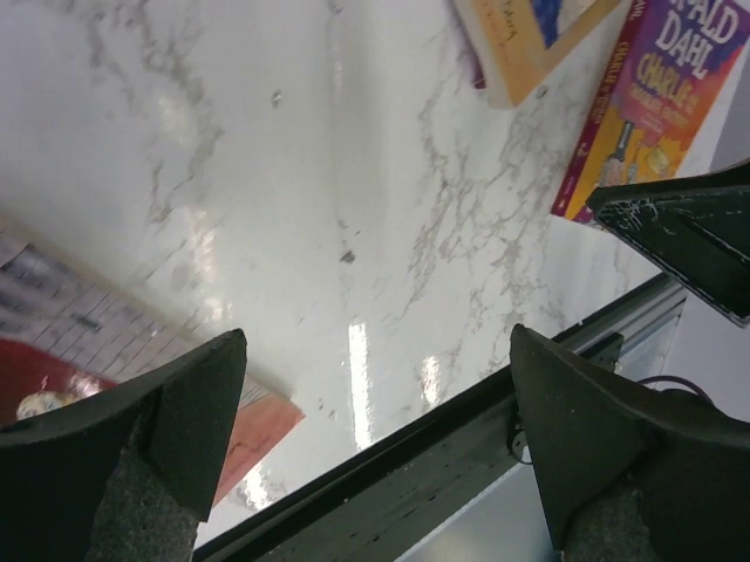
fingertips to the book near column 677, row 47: 35.6 cm
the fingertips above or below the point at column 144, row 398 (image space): above
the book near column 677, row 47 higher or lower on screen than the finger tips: higher
